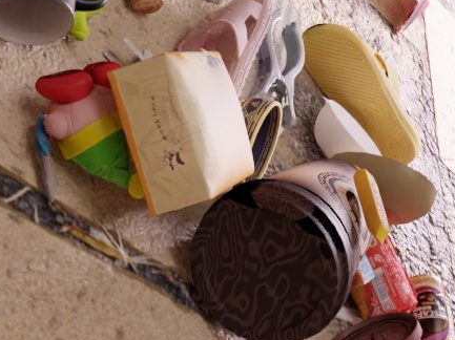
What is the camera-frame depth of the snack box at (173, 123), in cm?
97.8
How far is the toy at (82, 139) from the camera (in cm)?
93.2
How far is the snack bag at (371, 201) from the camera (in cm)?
106.1
